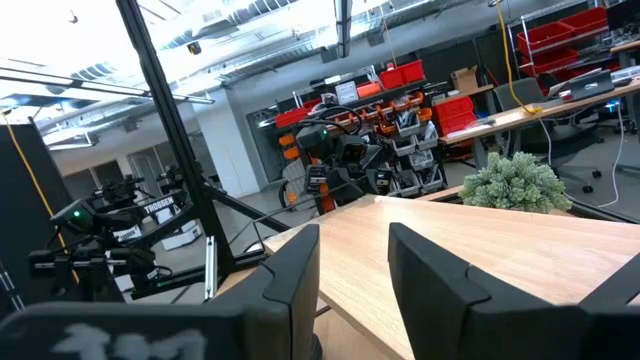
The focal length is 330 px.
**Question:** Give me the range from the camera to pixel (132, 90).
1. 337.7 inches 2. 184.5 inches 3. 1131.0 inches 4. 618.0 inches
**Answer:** 2

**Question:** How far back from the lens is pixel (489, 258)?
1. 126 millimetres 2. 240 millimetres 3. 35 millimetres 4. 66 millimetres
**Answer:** 2

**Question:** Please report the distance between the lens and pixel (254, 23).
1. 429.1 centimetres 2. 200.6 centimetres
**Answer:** 1

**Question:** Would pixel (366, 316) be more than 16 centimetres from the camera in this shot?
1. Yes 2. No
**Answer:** 1

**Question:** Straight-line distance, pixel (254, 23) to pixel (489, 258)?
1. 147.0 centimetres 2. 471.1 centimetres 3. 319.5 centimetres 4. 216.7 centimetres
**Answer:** 2

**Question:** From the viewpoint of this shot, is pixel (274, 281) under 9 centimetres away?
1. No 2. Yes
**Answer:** 2

